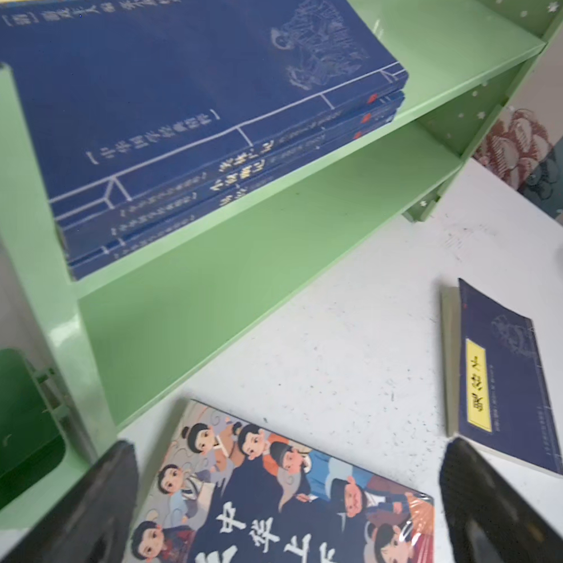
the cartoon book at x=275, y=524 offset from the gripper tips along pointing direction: 0.117 metres.
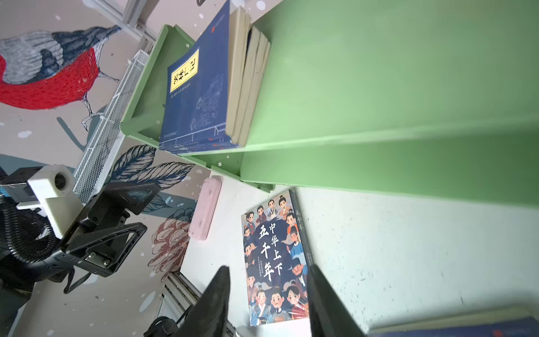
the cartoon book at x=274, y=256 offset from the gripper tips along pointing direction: 0.232 metres.
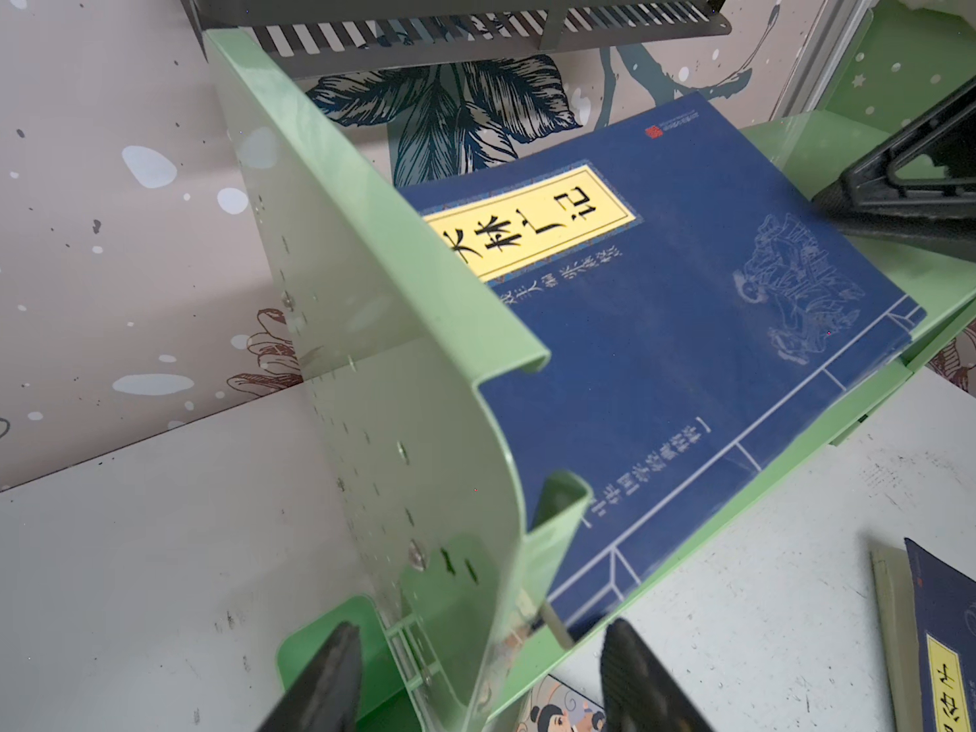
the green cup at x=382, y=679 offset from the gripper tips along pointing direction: 0.138 metres.
